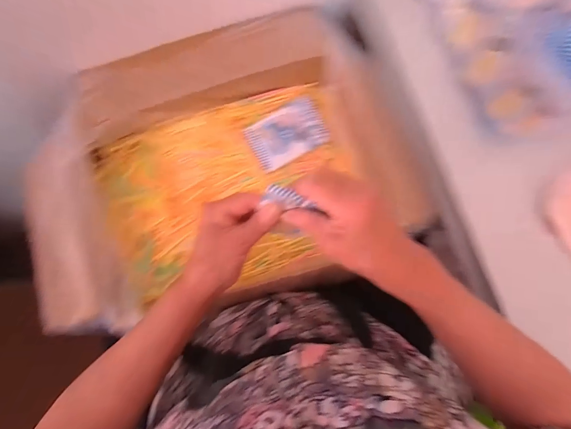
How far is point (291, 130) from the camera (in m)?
0.42
